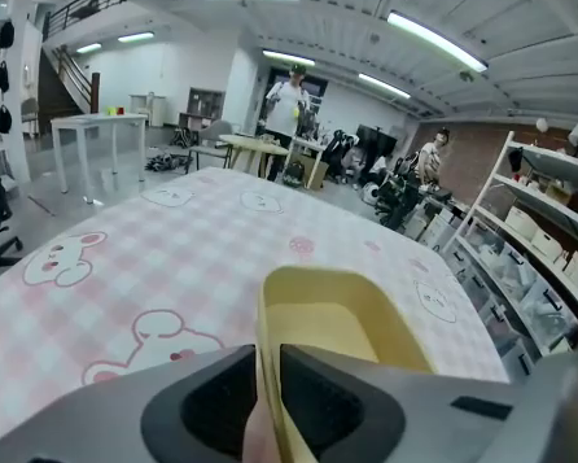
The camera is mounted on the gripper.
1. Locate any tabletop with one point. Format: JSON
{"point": [118, 269]}
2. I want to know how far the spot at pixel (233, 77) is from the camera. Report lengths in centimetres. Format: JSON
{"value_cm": 366}
